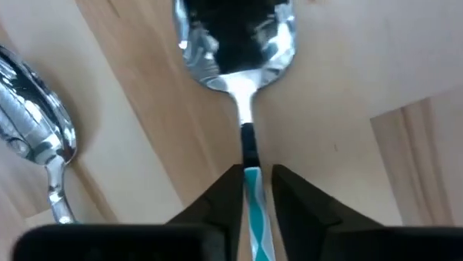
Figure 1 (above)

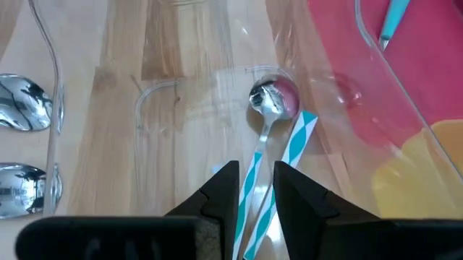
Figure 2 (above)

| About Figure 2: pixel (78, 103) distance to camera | 20.5cm. |
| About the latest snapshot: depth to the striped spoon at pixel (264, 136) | 19.4cm. |
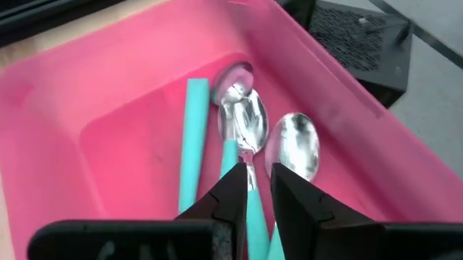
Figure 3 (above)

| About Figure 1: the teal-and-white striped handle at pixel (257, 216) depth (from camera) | 9.3cm. |
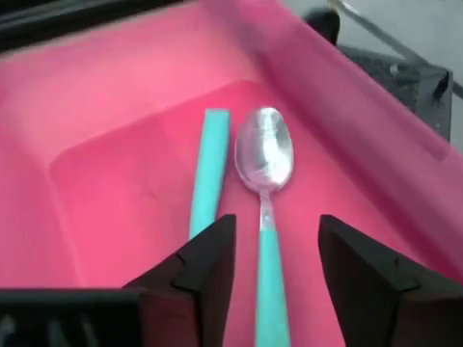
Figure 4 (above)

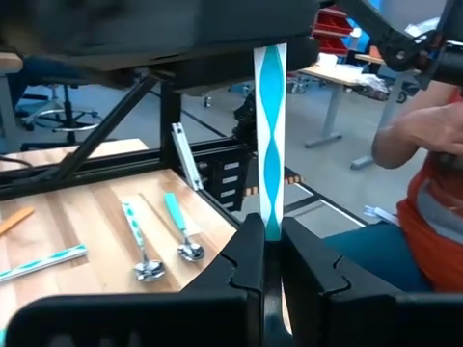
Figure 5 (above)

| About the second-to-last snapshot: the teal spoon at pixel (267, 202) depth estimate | 19.1cm. |
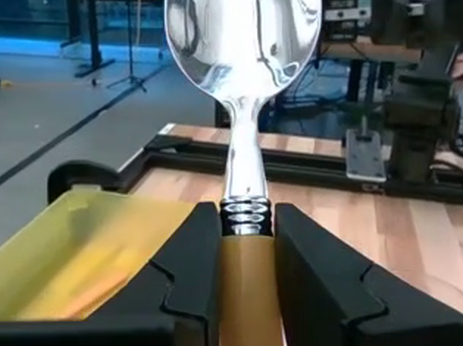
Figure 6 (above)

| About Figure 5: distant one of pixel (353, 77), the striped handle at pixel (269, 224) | Pixel (353, 77). |
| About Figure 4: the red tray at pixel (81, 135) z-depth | 22.2cm. |
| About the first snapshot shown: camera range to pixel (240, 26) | 8.2cm. |
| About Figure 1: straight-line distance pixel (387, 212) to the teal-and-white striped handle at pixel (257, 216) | 5.6cm. |
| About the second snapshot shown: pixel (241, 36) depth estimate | 24.5cm. |
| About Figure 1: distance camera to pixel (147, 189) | 11.2cm. |
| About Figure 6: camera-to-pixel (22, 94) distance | 354.4cm. |
